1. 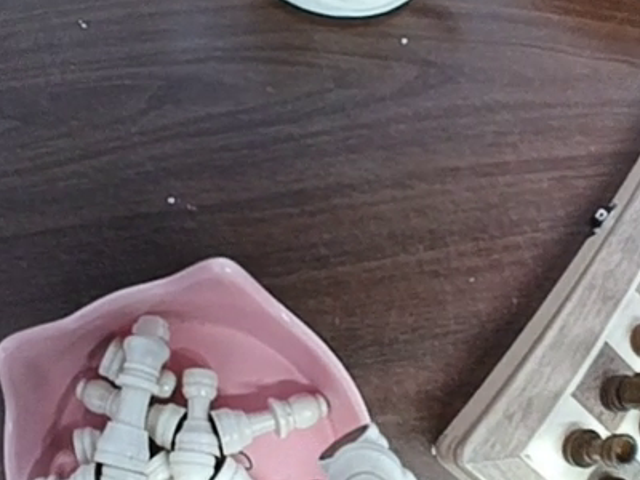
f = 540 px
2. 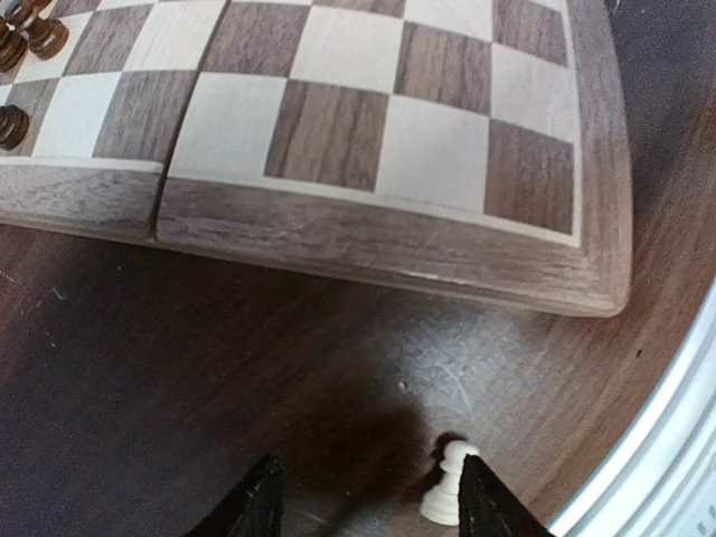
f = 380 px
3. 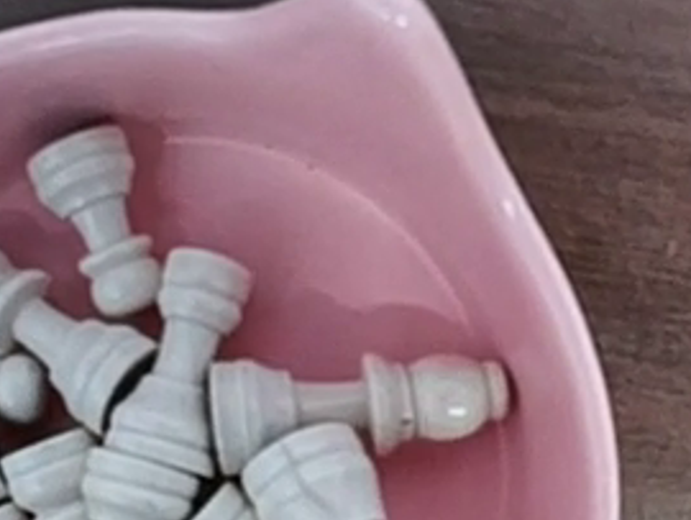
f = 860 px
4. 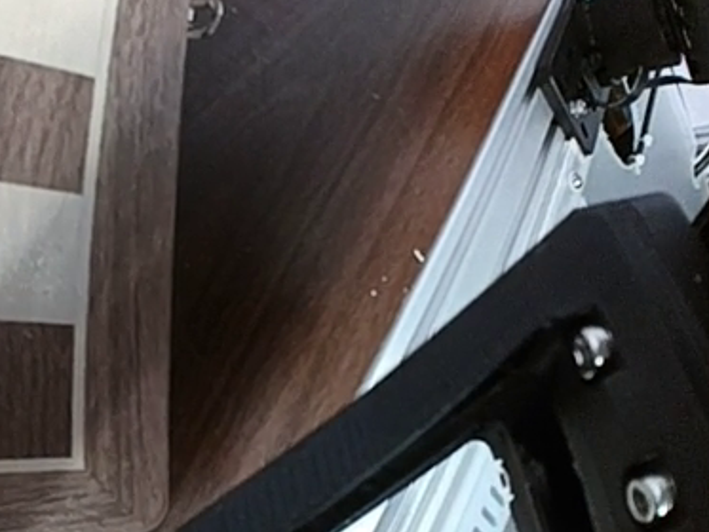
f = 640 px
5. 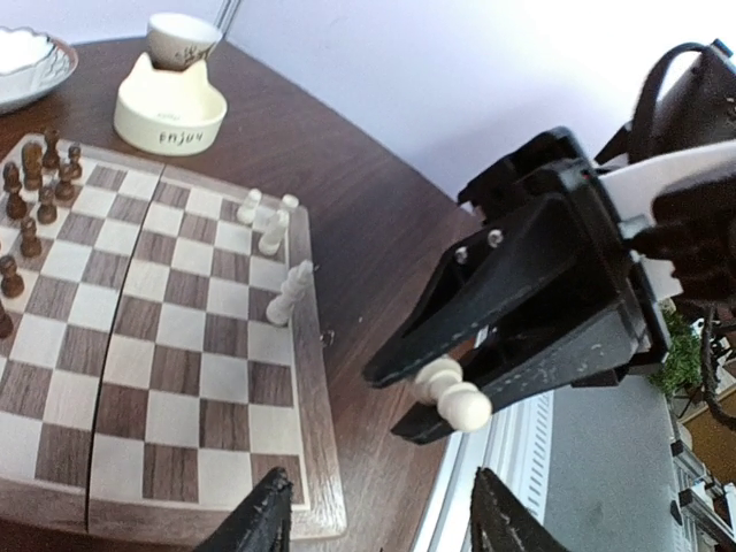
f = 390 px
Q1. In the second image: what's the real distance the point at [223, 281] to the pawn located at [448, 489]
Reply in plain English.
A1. Just about 4.0 inches.

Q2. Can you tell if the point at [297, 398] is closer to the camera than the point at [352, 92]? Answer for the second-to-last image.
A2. yep

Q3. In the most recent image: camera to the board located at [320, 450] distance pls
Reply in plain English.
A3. 8.7 inches or so.

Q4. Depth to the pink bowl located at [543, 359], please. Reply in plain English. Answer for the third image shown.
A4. That's 4.3 inches.

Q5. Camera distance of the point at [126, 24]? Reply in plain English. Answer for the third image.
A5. Around 4.2 inches.

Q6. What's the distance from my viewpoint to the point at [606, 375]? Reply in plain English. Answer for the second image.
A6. Roughly 4.9 inches from the viewpoint.

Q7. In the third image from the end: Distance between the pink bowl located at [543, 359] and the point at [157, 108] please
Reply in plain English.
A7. About 2.6 inches.

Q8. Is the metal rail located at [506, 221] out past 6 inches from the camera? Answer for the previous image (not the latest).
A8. yep

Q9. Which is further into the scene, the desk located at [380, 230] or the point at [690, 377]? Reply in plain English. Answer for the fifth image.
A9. I think the point at [690, 377].

